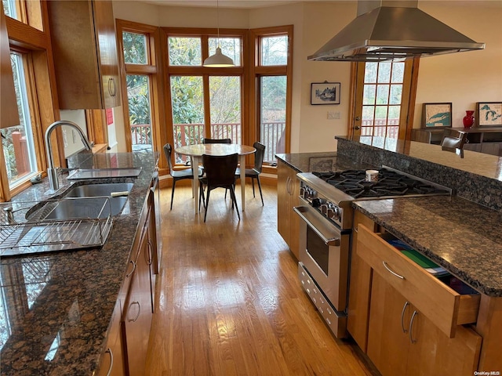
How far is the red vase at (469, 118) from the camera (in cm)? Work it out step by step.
Endpoints: (468, 110), (468, 128)
Actual span ≈ 27.8 cm
Span in pixels = 128 - 110 = 18 px
Focal length ≈ 360 px
Depth = focal length * actual span / span in pixels = 360 * 27.8 / 18 = 556.0 cm
